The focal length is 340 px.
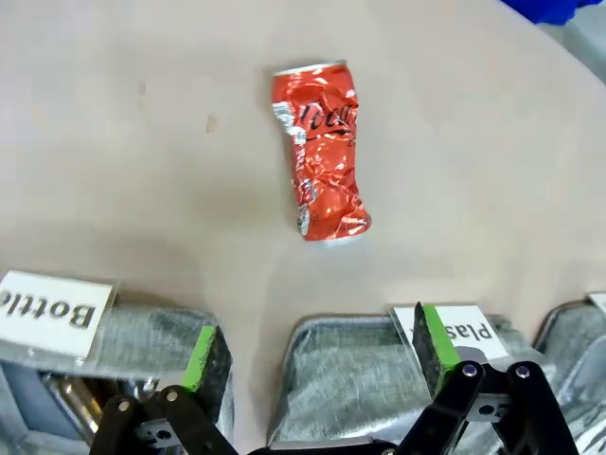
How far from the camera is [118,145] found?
219 millimetres

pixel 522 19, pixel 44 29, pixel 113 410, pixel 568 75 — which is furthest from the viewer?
pixel 568 75

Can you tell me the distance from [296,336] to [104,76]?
26.4 centimetres

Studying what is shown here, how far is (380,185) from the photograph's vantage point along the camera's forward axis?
27.5 centimetres

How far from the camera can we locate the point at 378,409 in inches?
8.44

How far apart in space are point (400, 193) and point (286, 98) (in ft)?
0.438

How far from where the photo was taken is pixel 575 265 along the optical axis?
384 mm

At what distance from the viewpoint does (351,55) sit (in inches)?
9.28

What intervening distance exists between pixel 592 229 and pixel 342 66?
0.445m

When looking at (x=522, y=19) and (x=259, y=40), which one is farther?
(x=522, y=19)

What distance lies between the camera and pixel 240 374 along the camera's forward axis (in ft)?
1.004

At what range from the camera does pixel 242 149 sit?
24.2 cm

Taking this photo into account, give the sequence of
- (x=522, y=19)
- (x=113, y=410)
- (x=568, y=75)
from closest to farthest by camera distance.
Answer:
1. (x=113, y=410)
2. (x=522, y=19)
3. (x=568, y=75)

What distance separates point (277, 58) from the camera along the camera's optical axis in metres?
0.225

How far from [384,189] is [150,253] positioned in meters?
0.196

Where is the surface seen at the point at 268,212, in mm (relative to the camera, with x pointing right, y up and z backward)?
(-27, 15, -262)

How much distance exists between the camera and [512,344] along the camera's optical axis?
1.009ft

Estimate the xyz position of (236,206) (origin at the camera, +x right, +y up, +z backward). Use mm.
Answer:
(-50, 20, -254)

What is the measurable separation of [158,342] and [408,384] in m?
0.189

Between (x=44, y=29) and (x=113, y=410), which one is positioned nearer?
(x=113, y=410)

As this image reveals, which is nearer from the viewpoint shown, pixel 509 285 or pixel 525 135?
pixel 525 135

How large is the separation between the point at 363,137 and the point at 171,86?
149 mm

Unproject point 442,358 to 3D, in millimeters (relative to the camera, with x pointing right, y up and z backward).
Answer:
(48, -43, -107)
